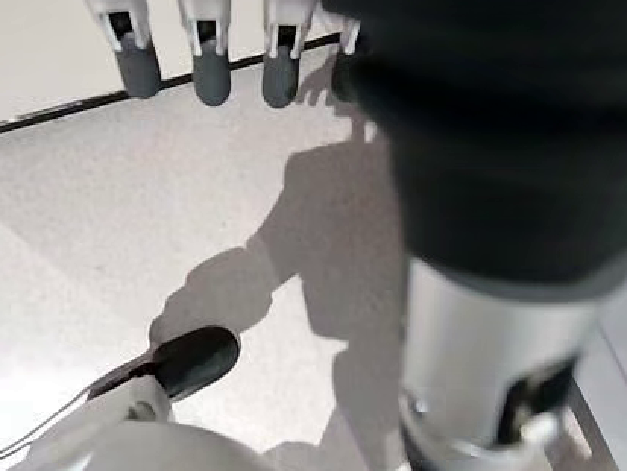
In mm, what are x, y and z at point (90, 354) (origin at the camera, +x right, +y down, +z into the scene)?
(-284, 152, 556)

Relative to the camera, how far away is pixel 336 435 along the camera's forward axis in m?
0.605

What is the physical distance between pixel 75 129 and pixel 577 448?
0.791 metres

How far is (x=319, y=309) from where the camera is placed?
0.643m

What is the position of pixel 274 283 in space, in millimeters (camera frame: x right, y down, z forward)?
(-56, 66, 637)

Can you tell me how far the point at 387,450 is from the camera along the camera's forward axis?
61.6 cm

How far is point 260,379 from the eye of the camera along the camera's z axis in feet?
1.976

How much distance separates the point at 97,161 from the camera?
2.019ft

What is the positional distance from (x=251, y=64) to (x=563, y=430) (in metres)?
0.656

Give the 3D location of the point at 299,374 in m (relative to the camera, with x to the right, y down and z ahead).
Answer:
(-0.020, 0.185, 0.616)

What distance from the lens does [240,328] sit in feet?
2.010

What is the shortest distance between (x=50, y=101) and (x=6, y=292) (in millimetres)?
255

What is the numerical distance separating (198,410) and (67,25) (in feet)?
1.555

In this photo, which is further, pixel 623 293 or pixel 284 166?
pixel 284 166

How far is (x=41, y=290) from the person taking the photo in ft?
1.838

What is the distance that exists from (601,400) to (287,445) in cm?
35.4

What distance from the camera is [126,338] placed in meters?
0.573

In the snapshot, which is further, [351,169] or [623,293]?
[351,169]

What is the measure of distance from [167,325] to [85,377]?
119mm

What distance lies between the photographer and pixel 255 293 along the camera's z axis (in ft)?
2.061
